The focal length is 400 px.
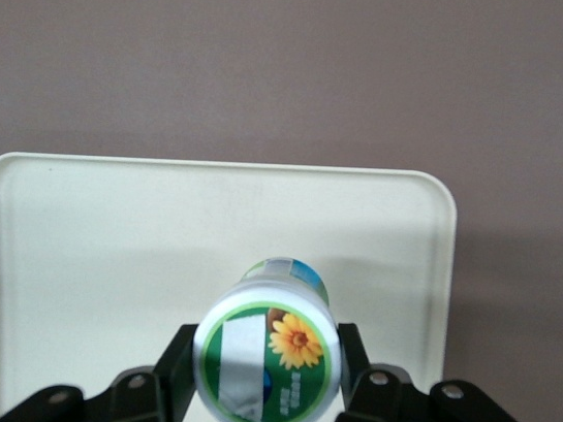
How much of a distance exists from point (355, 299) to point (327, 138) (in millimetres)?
131

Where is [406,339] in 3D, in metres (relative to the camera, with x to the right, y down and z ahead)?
(0.101, 0.104, 0.318)

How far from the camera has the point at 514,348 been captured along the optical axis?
30.9cm

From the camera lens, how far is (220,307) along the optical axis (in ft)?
0.454

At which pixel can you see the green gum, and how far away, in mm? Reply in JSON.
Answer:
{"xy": [268, 362], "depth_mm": 137}

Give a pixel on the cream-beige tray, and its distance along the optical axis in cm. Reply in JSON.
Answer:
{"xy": [104, 242], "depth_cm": 34.4}

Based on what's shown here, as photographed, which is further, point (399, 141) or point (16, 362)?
point (16, 362)

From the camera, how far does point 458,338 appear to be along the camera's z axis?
1.031 ft

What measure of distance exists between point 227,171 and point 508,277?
0.236m

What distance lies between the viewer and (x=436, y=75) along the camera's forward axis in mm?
295

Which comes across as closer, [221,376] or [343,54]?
[221,376]

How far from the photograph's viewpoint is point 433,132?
300 millimetres

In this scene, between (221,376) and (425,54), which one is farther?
(425,54)

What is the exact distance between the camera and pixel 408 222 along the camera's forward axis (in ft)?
1.010

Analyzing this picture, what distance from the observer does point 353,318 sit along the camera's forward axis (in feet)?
1.057

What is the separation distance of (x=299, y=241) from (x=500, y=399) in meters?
0.206

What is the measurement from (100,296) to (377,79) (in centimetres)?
29.3

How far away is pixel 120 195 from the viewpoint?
1.107ft

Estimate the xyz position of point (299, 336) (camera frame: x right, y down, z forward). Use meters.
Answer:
(0.006, 0.043, 0.136)
